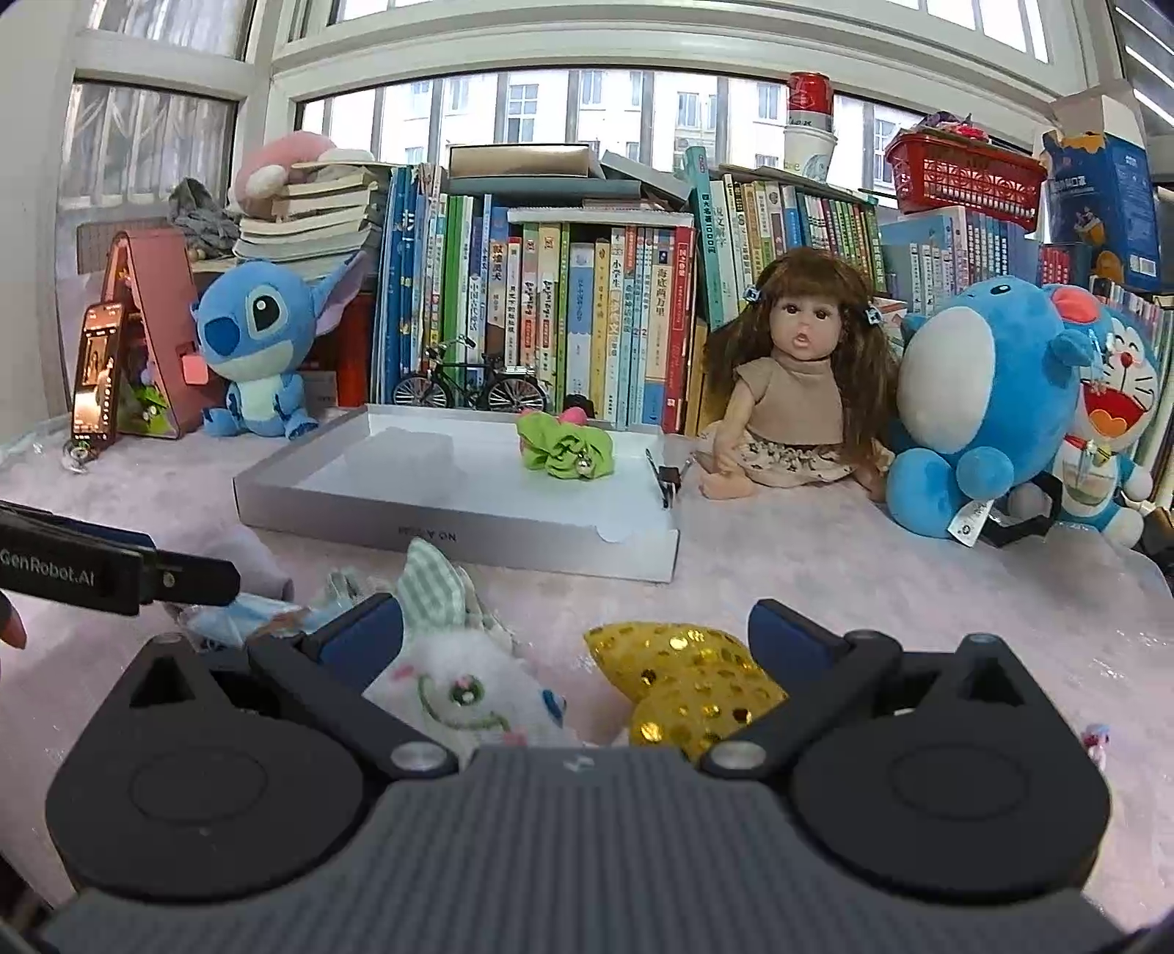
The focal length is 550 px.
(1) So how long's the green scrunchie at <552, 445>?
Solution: approximately 8.6 cm
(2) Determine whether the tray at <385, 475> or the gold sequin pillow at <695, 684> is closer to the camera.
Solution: the gold sequin pillow
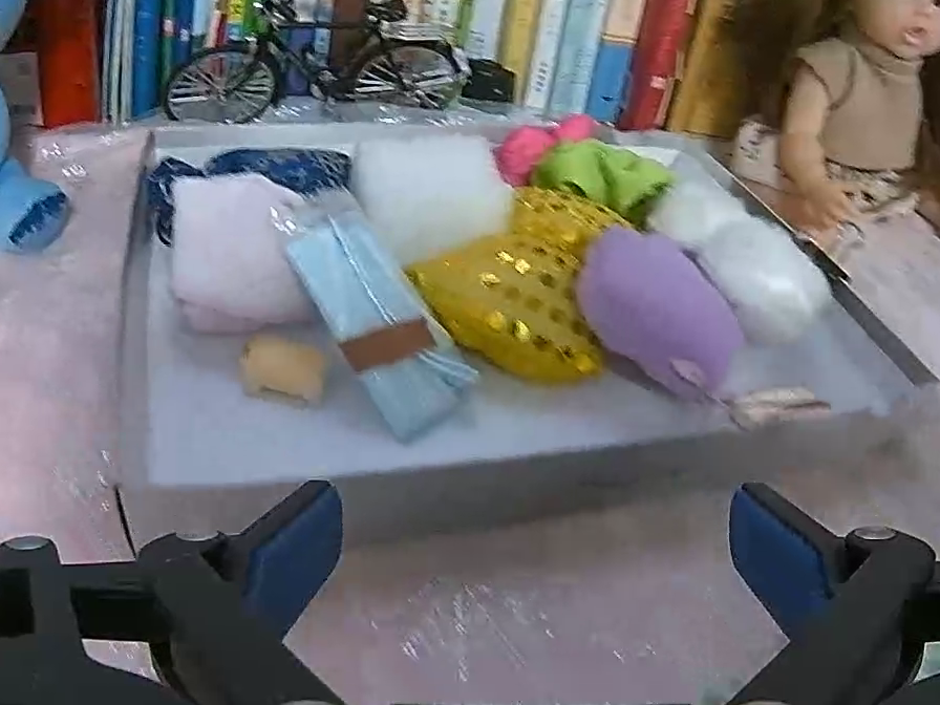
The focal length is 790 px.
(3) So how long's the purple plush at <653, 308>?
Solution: approximately 6.6 cm
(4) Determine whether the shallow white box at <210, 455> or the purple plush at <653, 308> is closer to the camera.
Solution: the shallow white box
